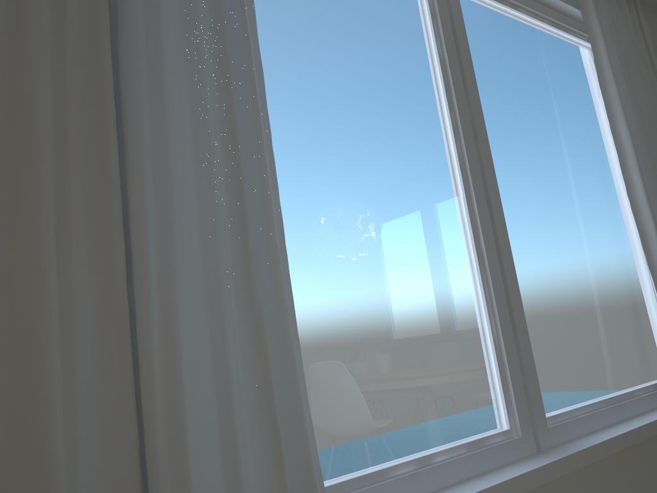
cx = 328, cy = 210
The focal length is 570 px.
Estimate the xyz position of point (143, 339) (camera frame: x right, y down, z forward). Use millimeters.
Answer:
(-335, 233, 1028)

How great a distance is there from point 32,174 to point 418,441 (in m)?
1.23

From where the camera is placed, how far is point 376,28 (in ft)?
6.57

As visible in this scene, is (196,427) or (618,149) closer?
(196,427)

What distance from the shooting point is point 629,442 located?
201 centimetres

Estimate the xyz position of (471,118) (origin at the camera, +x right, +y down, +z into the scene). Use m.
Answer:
(0.55, -0.35, 2.17)

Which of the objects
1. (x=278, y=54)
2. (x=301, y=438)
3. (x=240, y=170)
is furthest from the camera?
(x=278, y=54)

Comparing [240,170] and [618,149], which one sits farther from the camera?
[618,149]

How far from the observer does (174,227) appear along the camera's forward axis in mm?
1106

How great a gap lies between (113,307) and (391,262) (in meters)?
0.92

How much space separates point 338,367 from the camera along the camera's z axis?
1517 millimetres

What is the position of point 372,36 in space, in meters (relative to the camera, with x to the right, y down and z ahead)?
(0.15, -0.60, 1.98)

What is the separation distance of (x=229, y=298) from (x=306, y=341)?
1.28 ft

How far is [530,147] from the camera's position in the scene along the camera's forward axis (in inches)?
95.2

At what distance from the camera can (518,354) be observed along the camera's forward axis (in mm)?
1961

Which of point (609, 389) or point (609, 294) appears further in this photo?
point (609, 294)

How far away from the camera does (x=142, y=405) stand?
39.6 inches

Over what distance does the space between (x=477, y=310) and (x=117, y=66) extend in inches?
53.3

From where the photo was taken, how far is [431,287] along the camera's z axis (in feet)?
5.97

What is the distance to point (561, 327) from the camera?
220 cm

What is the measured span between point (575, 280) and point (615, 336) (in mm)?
326

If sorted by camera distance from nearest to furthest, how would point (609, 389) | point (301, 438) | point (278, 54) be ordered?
1. point (301, 438)
2. point (278, 54)
3. point (609, 389)

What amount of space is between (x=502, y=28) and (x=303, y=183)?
4.79 feet
